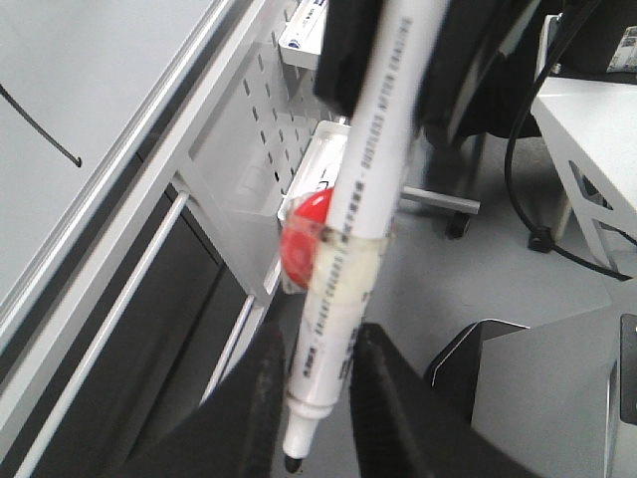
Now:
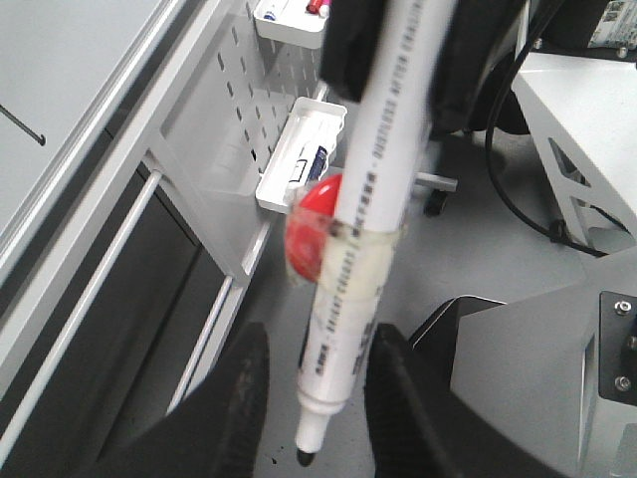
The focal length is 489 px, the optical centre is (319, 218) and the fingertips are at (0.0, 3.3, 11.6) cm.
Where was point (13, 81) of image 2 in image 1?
[53, 106]
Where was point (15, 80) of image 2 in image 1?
[55, 105]
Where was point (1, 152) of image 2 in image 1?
[41, 173]
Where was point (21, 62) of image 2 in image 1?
[61, 89]
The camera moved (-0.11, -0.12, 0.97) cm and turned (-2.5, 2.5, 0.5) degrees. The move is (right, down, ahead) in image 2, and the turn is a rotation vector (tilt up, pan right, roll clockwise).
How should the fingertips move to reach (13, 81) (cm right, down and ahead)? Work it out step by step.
Match in image 1: (53, 106)
Lens distortion: small
Without the rotation = (53, 106) rotated by (2.5, -2.5, -0.5) degrees = (20, 83)
Disparity in x = 20 - 13 = 7 px, too small to triangulate
Estimated depth ≈ 28.1 cm
Right of the camera ≈ -17.3 cm
Down from the camera ≈ -7.8 cm
From the fingertips = (right, down, depth) - fingertips = (-17.3, -7.8, 28.1) - (0.0, 3.3, 11.6) = (-17.3, -11.1, 16.5) cm
Between the fingers? no
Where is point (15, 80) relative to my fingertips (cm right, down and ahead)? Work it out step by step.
Match in image 1: (55, 105)
Lens distortion: small
Without the rotation = (55, 105) rotated by (2.5, -2.5, -0.5) degrees = (22, 82)
Disparity in x = 22 - 15 = 7 px, too small to triangulate
Estimated depth ≈ 28.2 cm
Right of the camera ≈ -17.3 cm
Down from the camera ≈ -7.9 cm
From the fingertips = (right, down, depth) - fingertips = (-17.3, -7.9, 28.2) - (0.0, 3.3, 11.6) = (-17.3, -11.2, 16.6) cm
Between the fingers? no
